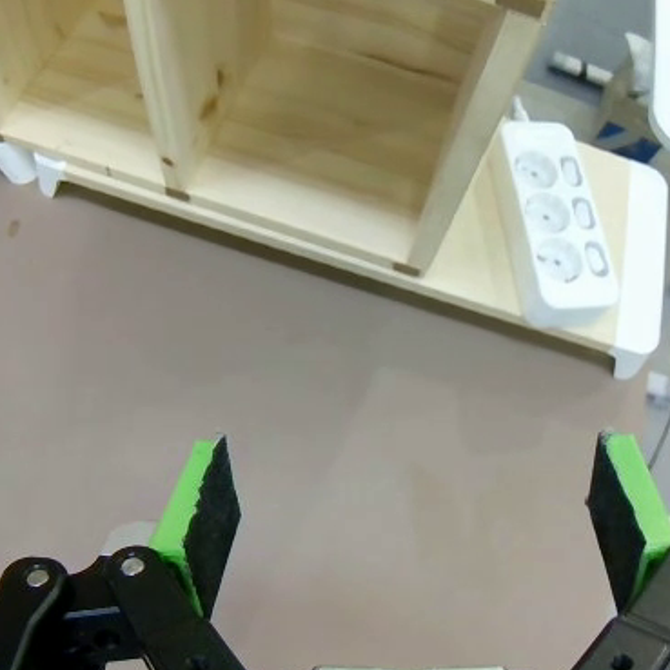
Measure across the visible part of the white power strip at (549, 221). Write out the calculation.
True size ≈ 8.0 cm
Edges: (505, 231), (597, 211)
Apparent size = √((597 - 505)² + (231 - 211)²) = 94 px
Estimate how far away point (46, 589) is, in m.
0.081
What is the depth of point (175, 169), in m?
0.467
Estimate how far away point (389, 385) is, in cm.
52.5
